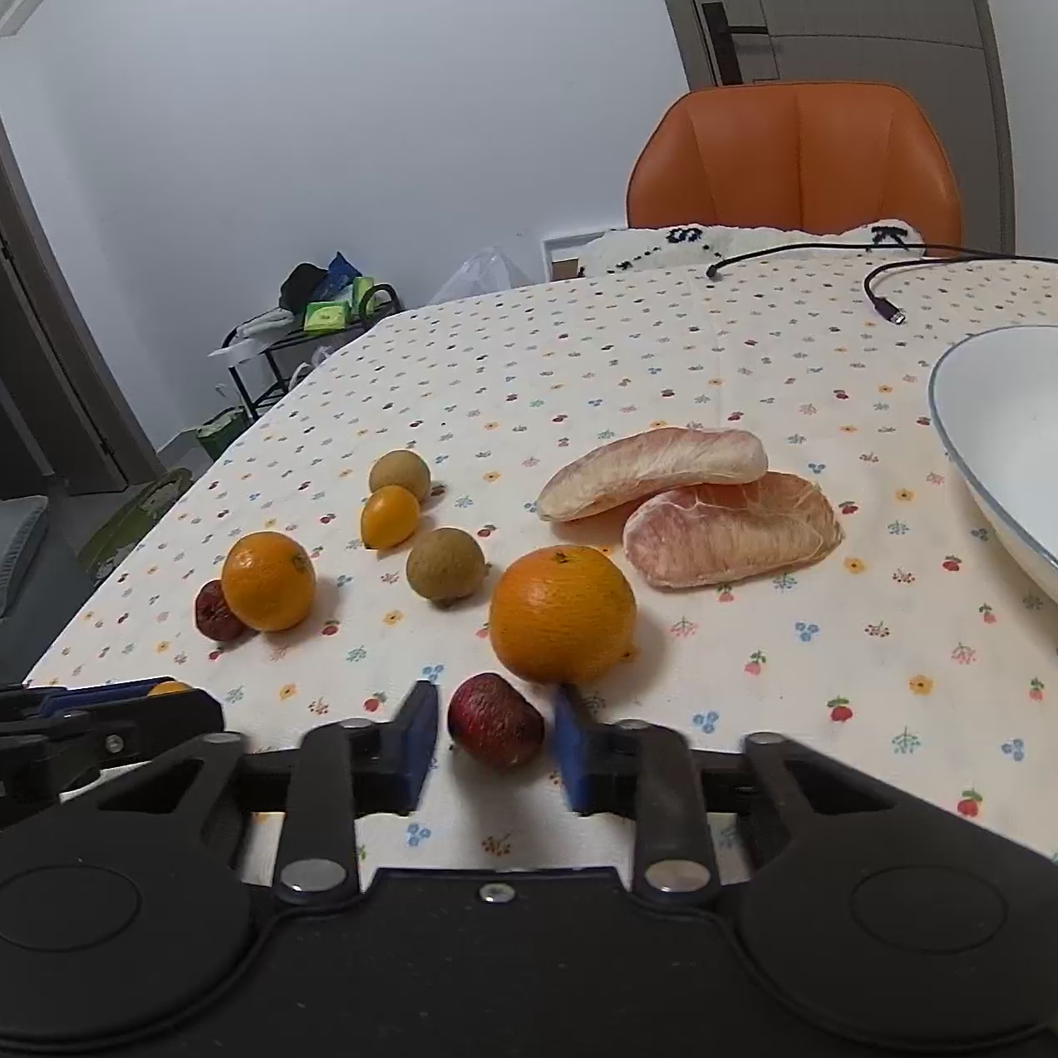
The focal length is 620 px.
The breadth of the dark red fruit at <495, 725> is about three centimetres.
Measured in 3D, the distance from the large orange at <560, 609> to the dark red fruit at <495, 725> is three centimetres.
